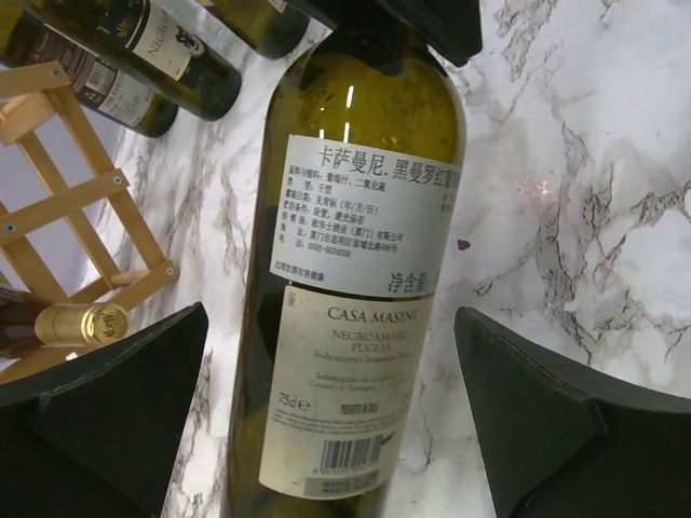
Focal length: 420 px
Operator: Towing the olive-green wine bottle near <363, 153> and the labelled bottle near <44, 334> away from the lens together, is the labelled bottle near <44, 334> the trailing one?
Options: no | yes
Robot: no
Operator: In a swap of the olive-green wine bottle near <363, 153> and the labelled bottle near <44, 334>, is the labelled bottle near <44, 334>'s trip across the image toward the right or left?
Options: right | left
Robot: right
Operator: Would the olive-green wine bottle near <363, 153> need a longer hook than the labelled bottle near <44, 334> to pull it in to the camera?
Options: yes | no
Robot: no
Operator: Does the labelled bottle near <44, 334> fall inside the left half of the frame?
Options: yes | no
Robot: yes
